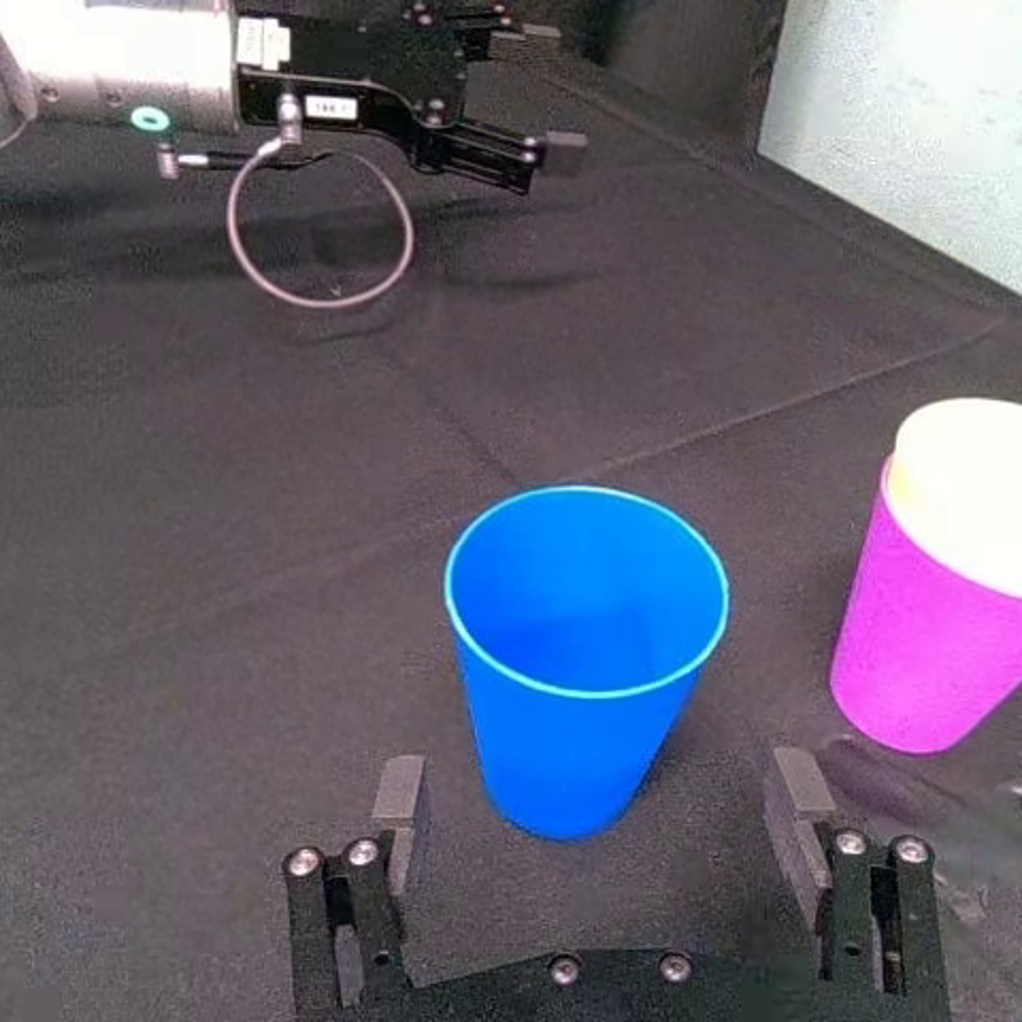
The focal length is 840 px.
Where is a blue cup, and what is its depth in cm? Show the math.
Pixel: (586, 595)
Opposite edges: (484, 780), (639, 498)
Apparent size = √((639 − 484)² + (780 − 498)²) = 322 px
Real size ≈ 8.5 cm
Distance = focal length × real size ÷ apparent size = 840 × 8.5 ÷ 322 = 22.2 cm
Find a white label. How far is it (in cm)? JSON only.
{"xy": [331, 107], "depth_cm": 35.7}
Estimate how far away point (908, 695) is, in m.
0.235
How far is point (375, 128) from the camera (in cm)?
36.9
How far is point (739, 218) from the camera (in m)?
0.535
